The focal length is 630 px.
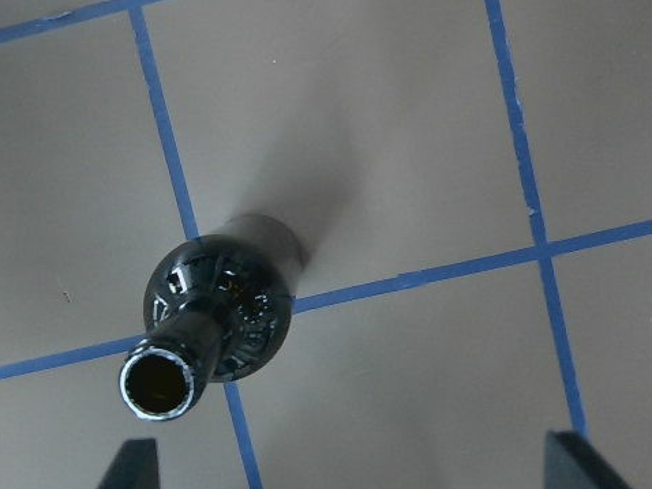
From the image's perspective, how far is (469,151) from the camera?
1.443 ft

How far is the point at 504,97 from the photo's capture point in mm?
434

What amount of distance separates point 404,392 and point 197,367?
280 mm

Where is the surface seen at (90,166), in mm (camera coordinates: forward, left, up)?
(448, 170, 56)

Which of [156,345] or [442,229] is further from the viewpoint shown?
[442,229]

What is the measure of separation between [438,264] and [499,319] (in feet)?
0.19

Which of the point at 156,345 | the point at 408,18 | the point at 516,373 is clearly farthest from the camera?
the point at 516,373

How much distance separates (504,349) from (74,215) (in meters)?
0.33

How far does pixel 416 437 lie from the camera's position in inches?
18.61

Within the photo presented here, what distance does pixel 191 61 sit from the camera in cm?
43.5

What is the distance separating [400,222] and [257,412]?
0.18 metres

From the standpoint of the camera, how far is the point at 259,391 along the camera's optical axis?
47.0cm

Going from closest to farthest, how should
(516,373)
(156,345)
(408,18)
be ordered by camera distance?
1. (156,345)
2. (408,18)
3. (516,373)

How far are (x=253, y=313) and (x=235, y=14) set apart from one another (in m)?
0.24

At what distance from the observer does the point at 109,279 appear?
46.0 centimetres

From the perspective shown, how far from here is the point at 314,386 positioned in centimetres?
46.9

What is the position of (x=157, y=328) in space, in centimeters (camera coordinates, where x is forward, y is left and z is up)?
(23.4, 6.2, -3.1)

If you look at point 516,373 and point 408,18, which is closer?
point 408,18

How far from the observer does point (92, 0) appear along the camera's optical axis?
16.92 inches

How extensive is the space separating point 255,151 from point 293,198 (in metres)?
0.04

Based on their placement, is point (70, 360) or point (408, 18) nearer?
point (408, 18)

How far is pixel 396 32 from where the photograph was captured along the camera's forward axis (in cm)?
42.9

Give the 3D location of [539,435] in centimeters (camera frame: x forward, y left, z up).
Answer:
(47.0, -15.5, -13.8)
